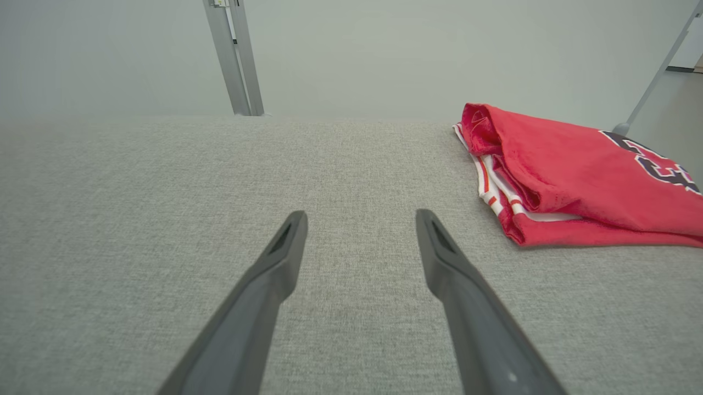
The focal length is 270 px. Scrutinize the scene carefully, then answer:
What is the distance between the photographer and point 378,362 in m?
0.13

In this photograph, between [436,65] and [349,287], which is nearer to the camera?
[349,287]

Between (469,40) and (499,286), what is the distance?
587 mm

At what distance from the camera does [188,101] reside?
65.1cm

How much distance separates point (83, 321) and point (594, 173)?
356 millimetres

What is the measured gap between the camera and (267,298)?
0.07 metres

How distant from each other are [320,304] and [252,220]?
82mm

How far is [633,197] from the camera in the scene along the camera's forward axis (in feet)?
0.67

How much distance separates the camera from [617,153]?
24.4cm

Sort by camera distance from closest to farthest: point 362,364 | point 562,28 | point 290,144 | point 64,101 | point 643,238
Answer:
1. point 362,364
2. point 643,238
3. point 290,144
4. point 562,28
5. point 64,101

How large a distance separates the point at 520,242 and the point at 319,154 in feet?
0.60

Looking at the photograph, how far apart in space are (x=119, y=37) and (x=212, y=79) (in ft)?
0.66

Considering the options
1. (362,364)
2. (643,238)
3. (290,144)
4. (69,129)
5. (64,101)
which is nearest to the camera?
(362,364)

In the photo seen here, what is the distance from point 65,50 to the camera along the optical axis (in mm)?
571

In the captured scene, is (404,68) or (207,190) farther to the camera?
(404,68)

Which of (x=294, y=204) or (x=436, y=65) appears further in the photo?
(x=436, y=65)

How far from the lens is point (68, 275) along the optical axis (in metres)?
0.16

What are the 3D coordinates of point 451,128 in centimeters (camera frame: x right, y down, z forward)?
(12.5, -8.4, 33.7)

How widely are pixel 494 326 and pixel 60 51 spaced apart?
3.034 ft

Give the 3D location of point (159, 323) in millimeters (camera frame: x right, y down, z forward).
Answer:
(-99, 67, 138)

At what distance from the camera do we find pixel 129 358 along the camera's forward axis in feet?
0.41

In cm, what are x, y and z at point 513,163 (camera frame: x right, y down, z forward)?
(13.2, -2.7, 21.9)

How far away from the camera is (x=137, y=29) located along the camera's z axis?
1.813 feet
